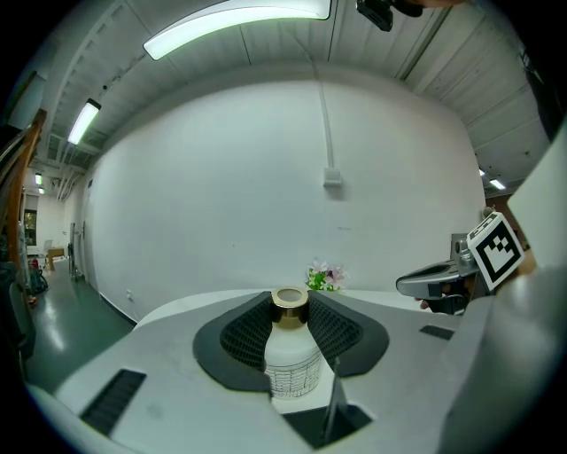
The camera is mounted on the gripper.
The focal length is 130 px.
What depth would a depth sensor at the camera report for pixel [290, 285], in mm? Approx. 655 millimeters.
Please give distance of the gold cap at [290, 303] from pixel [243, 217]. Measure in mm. Approx. 640 millimeters.
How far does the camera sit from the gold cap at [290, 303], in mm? Approx. 95 millimeters.
